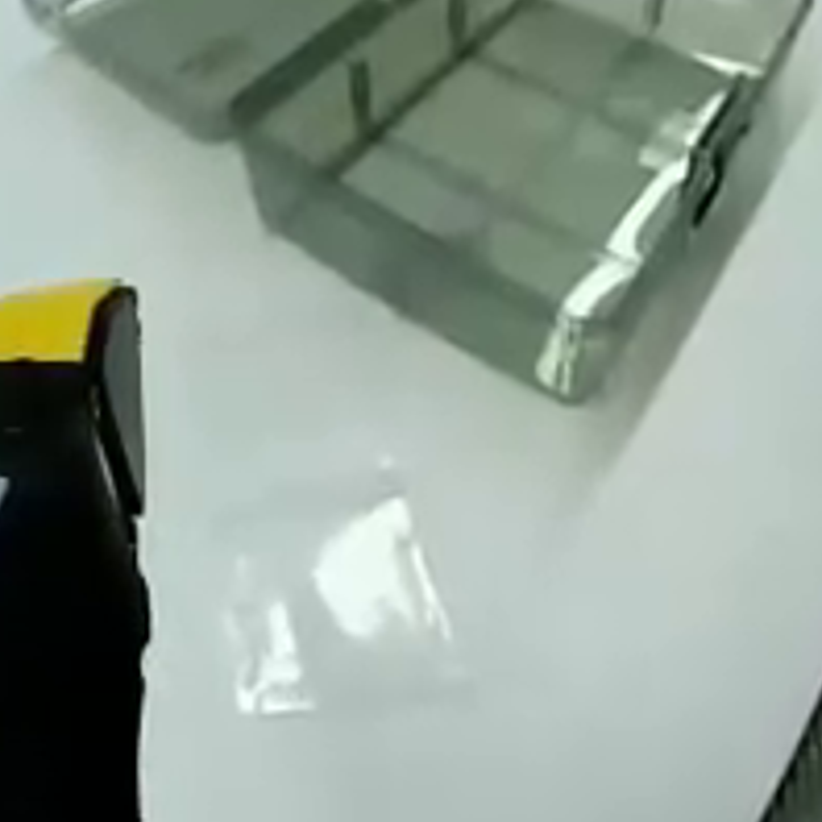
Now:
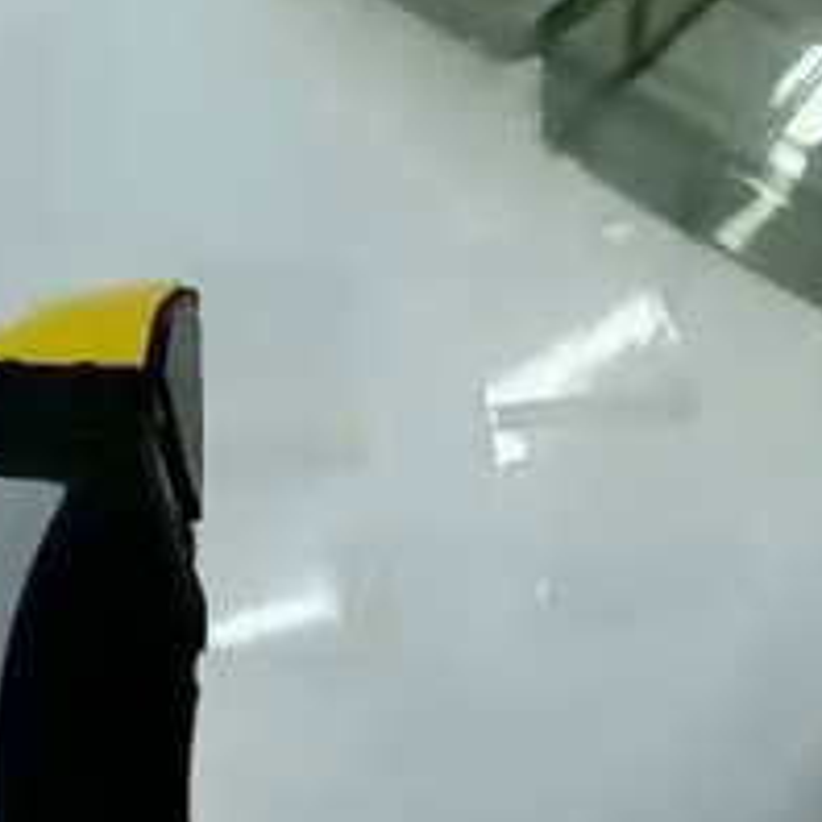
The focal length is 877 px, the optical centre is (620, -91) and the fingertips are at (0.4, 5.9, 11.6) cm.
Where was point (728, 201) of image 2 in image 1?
[449, 283]
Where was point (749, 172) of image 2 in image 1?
[472, 250]
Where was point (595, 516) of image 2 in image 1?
[325, 620]
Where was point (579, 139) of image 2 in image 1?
[298, 221]
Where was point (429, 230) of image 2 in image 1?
[153, 318]
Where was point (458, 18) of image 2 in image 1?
[170, 101]
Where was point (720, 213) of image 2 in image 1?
[439, 297]
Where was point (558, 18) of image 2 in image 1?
[255, 98]
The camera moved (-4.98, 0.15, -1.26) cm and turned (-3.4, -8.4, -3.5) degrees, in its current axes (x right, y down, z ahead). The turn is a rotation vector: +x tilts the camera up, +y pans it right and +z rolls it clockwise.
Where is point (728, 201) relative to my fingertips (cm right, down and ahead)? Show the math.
Match in image 1: (449, 283)
Lens distortion: too large to triangulate
Depth by eye ≈ 21.7 cm
Right of the camera ≈ 2.8 cm
Down from the camera ≈ 7.6 cm
From the fingertips = (right, down, depth) - fingertips = (2.8, 7.6, 21.7) - (0.4, 5.9, 11.6) = (2.4, 1.7, 10.1) cm
If I closed now, would that point be between the fingertips? no
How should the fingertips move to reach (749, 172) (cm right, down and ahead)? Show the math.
Match in image 1: (472, 250)
Lens distortion: too large to triangulate
Depth by eye ≈ 20.7 cm
Right of the camera ≈ 3.2 cm
Down from the camera ≈ 6.5 cm
From the fingertips = (right, down, depth) - fingertips = (3.2, 6.5, 20.7) - (0.4, 5.9, 11.6) = (2.8, 0.6, 9.1) cm
If I closed now, would that point be between the fingertips? no
